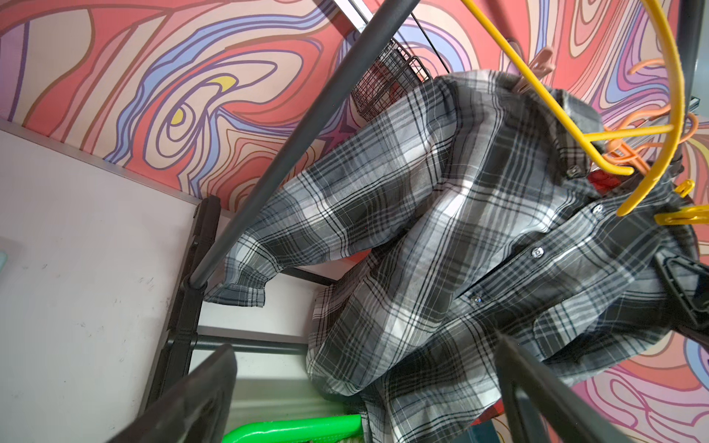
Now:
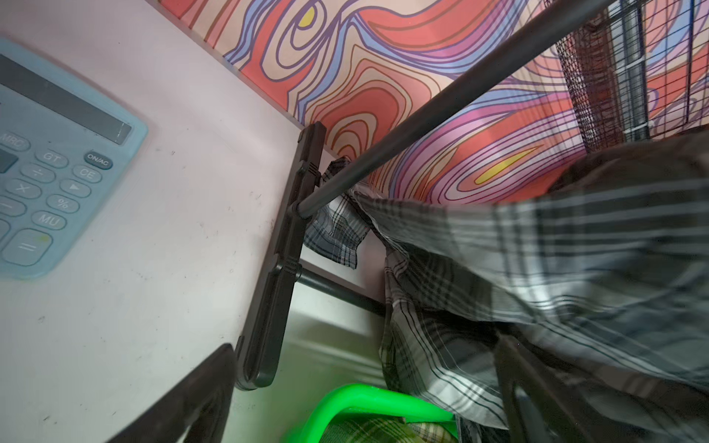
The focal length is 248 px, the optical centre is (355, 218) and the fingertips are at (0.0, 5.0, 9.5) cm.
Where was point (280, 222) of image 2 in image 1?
[174, 298]
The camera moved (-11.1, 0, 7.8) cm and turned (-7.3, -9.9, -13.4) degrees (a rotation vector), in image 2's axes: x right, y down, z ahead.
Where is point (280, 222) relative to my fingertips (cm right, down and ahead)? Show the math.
In image 1: (174, 298)
Lens distortion: small
With the camera's turn undone = (174, 298) rotated by (7.3, 9.9, 13.4) degrees = (227, 225)
Parallax in x = 227 − 280 = -53 px
Pixels from centre = 227 − 355 = -128 px
Depth = (focal length × move right − pixels from centre × move ahead) / parallax = (248 × (-11.1) − (-128) × 7.8) / (-53) = (-2752.8 − (-998.4)) / (-53) = -1754.4 / (-53) = 33.1 cm
Right of the camera = (x − centre x) × depth / focal length = (280 − 355) × 33.1 / 248 = -10.0 cm
Down from the camera = (y − centre y) × depth / focal length = (222 − 218) × 33.1 / 248 = 0.5 cm
Offset = (right, down, depth) − fingertips = (-10.0, 0.5, 33.1) − (0.0, 5.0, 9.5) = (-10.0, -4.5, 23.6) cm
If I closed now, would that point be between the fingertips? no
